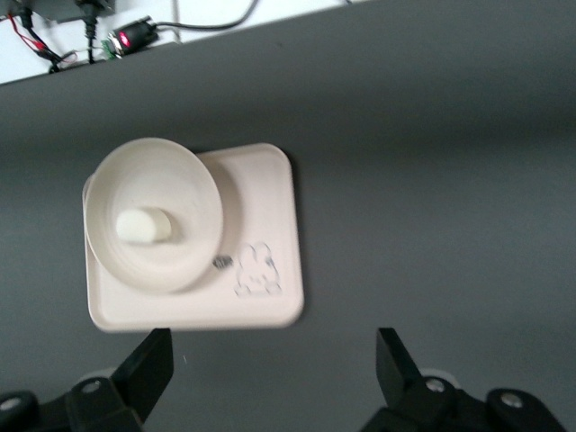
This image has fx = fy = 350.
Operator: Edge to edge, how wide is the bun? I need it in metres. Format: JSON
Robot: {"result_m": 0.043}
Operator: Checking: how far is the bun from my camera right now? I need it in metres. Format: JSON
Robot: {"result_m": 0.427}
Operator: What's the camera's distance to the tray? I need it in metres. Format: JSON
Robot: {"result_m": 0.438}
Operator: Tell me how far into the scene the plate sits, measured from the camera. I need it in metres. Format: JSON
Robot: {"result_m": 0.464}
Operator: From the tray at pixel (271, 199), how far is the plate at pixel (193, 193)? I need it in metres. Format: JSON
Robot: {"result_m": 0.108}
